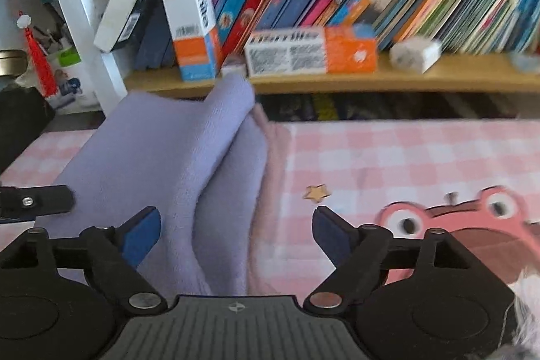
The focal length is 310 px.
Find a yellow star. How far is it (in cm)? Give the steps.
Location: (314, 193)
Opposite edges: (303, 195), (330, 192)
Size in the image = sqrt((330 - 303)^2 + (195 - 192)^2) = 27 px
Physical size: about 2.2 cm
Distance from the camera = focal length * physical size / size in the image = 310 * 2.2 / 27 = 25.3 cm
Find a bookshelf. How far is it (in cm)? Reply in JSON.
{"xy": [455, 72], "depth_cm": 27.6}
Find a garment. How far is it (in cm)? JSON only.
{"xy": [193, 159], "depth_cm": 19.1}
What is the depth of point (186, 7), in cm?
31.1
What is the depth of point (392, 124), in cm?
28.6
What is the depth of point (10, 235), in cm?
26.0
